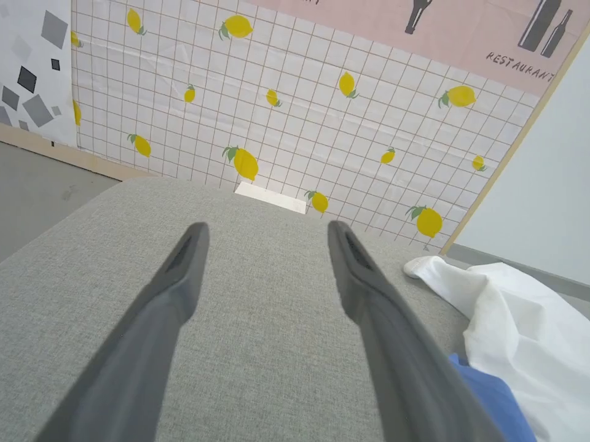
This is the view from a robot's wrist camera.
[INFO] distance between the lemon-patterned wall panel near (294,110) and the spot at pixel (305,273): 639 millimetres
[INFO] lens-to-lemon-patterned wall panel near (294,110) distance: 847 millimetres
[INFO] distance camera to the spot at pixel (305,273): 322 millimetres
